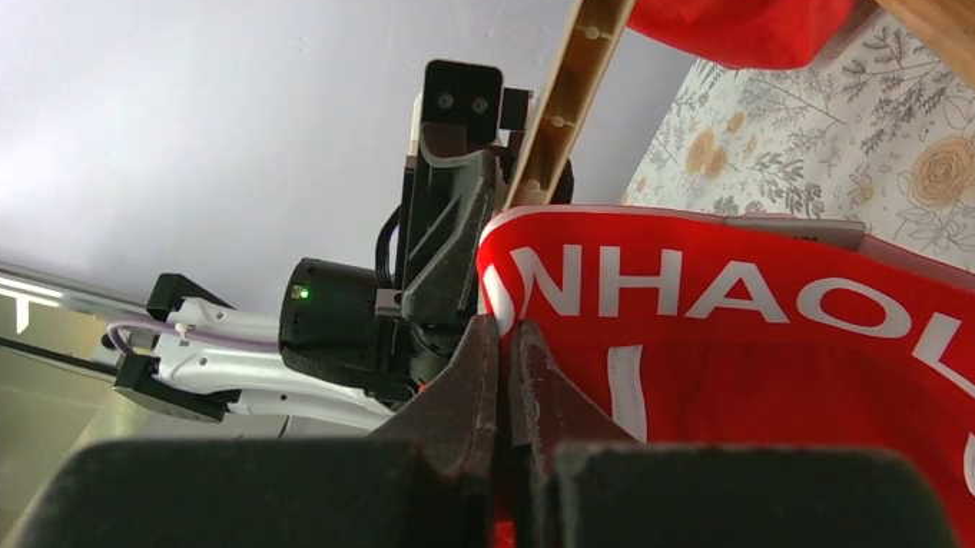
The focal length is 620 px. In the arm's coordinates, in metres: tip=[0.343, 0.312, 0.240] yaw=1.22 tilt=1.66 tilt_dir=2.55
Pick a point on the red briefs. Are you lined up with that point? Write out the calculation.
Red briefs: pixel (815, 374)
Where the gripper would land if lowered straight down: (636, 361)
Gap right in the image ≈ 0.012 m
Gap up in the image ≈ 0.001 m
Image right, in the arm's axes = (cos(yaw), sin(yaw)) = (cos(1.22), sin(1.22)) = (0.344, 0.939)
Image up, in the arm's axes = (-sin(yaw), cos(yaw)) = (-0.939, 0.344)
Move = gap right * image right + gap up * image up = 0.012 * (0.344, 0.939) + 0.001 * (-0.939, 0.344) = (0.003, 0.012) m
Goal = tip + move = (0.343, 0.312) + (0.003, 0.012) = (0.346, 0.324) m
Distance to move = sqrt(0.003^2 + 0.012^2) = 0.012 m
Lined up (within 0.02 m)? 0.012 < 0.02, so yes
